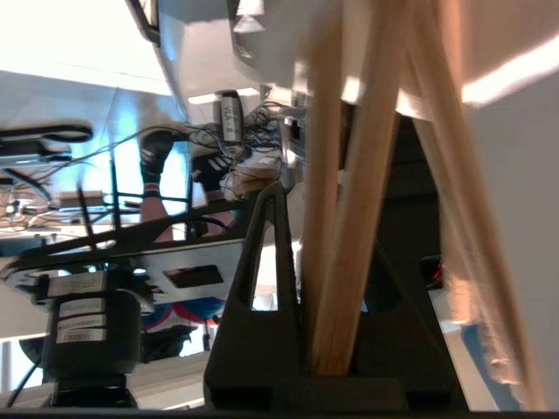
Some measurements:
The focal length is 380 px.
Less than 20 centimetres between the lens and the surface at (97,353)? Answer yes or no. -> No.
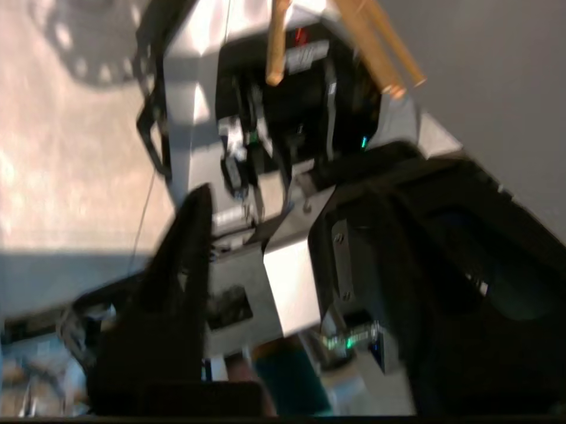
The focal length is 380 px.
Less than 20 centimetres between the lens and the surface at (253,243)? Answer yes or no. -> No.
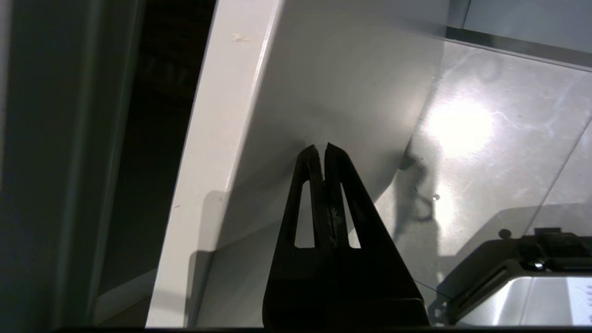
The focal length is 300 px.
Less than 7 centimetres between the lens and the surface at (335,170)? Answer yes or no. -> No.
